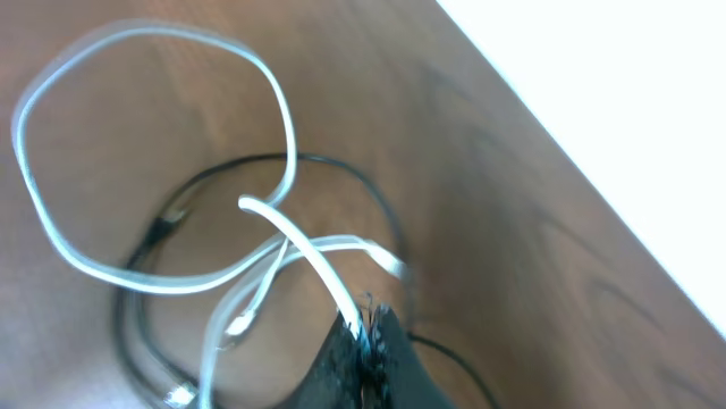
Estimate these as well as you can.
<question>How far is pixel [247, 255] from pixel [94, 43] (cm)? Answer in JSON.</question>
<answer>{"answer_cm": 23.6}</answer>
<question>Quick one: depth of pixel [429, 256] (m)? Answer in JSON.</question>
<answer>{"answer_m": 0.343}</answer>
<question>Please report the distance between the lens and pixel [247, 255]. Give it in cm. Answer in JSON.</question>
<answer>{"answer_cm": 29.7}</answer>
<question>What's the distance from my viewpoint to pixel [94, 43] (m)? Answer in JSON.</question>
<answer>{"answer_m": 0.325}</answer>
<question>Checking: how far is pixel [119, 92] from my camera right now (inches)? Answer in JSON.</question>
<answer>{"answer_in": 12.4}</answer>
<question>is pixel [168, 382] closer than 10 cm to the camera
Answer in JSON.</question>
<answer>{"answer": false}</answer>
